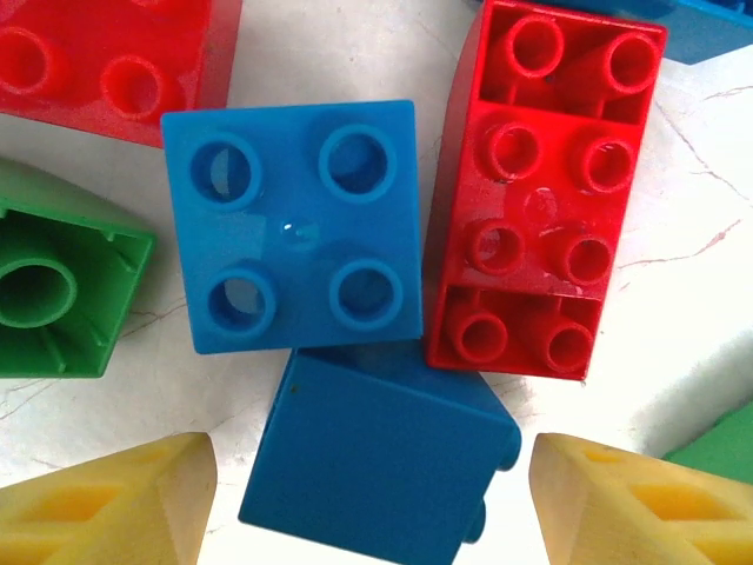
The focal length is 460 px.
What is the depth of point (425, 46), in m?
0.092
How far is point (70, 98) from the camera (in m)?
0.072
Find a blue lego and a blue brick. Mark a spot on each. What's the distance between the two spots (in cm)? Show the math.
Blue lego: pixel (382, 447), depth ≈ 7.5 cm
Blue brick: pixel (707, 30), depth ≈ 7.7 cm
Gap in the image plane ≈ 8.9 cm
Depth gap = 7.7 − 7.5 = 0.2 cm
Straight-line distance = √(gap in the image plane² + depth gap²) = √(8.9² + 0.2²) = 8.9 cm
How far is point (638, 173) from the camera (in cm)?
10.0
